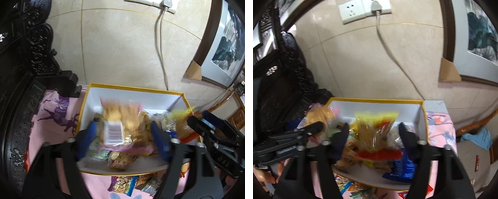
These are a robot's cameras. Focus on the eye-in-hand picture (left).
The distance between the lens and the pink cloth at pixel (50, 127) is 25.9 cm.
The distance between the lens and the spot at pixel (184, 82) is 43.8 cm.
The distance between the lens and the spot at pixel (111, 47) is 29.6 cm.
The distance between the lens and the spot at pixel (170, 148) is 6.7 cm.
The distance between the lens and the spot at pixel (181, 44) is 27.3 cm.
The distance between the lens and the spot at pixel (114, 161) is 19.2 cm.
